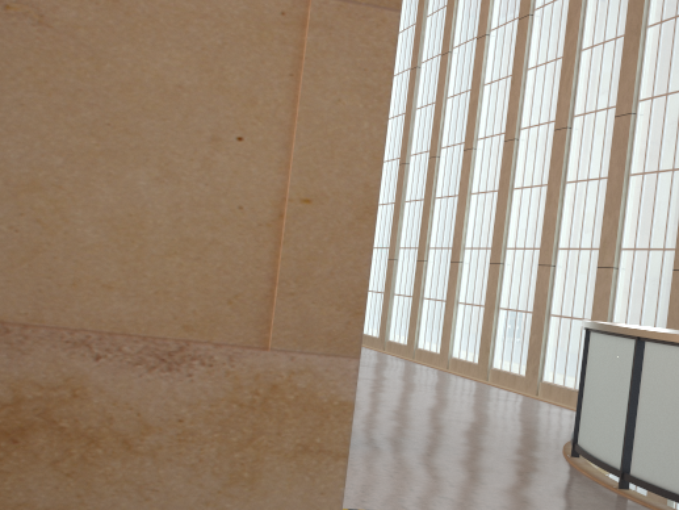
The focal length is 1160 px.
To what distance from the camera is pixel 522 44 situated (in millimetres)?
32726

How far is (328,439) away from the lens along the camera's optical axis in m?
6.81

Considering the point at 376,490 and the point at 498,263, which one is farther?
the point at 498,263

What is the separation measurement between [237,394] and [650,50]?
2127 cm

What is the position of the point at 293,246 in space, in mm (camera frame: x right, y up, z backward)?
(-264, 48, -6749)

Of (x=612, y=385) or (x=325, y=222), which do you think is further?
(x=612, y=385)

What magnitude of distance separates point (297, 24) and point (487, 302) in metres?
26.5

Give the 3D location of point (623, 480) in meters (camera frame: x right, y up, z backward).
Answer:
(3.08, -2.44, -12.45)

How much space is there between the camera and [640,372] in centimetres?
1249

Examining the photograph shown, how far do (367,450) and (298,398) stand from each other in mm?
6814

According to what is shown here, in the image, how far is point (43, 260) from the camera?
642cm

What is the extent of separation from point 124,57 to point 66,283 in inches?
50.9

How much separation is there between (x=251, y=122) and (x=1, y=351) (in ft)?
6.15

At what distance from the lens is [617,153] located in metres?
26.4

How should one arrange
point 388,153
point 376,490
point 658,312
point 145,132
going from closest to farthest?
point 145,132 < point 376,490 < point 658,312 < point 388,153

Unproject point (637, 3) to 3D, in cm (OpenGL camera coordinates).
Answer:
(680, 573, -2639)

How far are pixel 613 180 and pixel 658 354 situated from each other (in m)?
14.9

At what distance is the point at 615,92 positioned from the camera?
89.3ft

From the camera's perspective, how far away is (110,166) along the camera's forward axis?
6512mm

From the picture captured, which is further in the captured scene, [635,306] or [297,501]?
[635,306]

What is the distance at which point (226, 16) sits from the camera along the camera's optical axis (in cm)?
667

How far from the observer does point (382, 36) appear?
6.88 m

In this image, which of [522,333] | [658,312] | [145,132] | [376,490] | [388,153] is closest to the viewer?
[145,132]
